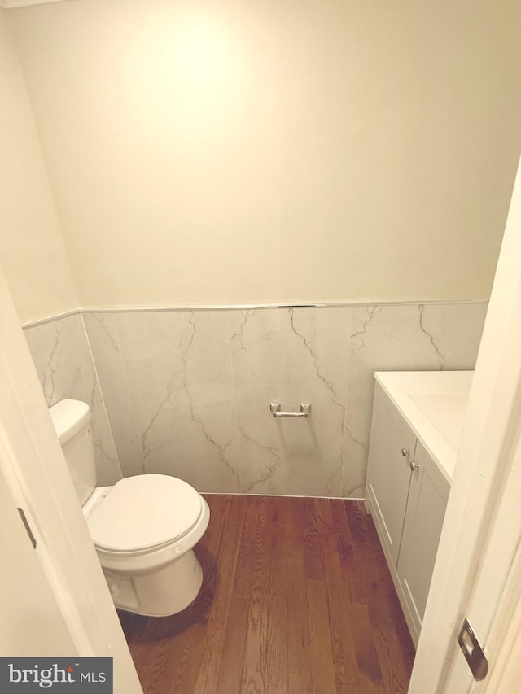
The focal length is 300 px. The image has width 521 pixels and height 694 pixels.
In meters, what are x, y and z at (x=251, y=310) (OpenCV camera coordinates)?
(-0.04, -0.17, 1.36)

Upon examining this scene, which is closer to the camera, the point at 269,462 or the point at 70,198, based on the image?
the point at 70,198

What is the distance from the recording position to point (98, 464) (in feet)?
5.05

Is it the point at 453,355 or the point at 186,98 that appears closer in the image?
the point at 186,98

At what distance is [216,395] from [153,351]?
375 millimetres

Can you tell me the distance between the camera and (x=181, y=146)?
117cm

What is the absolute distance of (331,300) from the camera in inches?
52.3

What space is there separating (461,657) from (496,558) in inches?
8.0

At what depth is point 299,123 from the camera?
1.12 metres

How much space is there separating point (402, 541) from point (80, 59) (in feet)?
7.00

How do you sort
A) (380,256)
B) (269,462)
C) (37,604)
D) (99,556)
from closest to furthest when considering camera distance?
(37,604)
(99,556)
(380,256)
(269,462)

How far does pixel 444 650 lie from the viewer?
450 millimetres

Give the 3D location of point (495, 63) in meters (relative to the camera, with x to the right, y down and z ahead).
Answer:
(0.79, -0.95, 1.01)

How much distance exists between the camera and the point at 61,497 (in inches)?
19.5

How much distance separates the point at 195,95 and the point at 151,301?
81 cm

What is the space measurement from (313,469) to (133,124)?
1.76 m

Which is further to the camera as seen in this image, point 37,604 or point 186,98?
point 186,98

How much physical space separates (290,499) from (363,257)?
52.3 inches

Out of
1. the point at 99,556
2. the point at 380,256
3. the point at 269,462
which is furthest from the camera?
the point at 269,462

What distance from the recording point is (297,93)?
108cm

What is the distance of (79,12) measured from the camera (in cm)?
105

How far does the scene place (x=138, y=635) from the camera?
45.1 inches

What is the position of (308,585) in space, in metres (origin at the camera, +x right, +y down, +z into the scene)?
(0.20, 1.00, 1.26)
